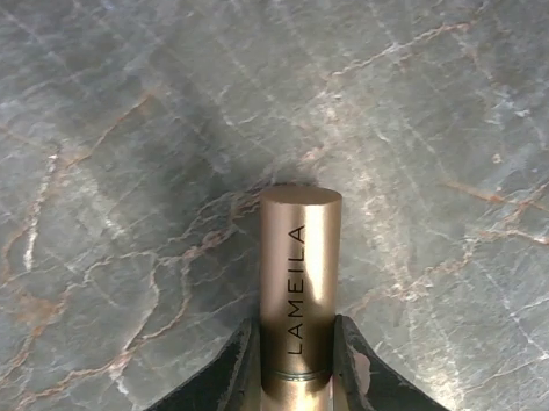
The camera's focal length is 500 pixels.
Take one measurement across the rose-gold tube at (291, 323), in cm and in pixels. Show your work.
Real size ≈ 1.9 cm
Edge pixels: (262, 323), (332, 324)
Apparent size = √((332 - 262)² + (324 - 323)²) = 70 px
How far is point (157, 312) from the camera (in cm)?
14.5
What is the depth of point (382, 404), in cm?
8.4
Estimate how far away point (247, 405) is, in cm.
9.9
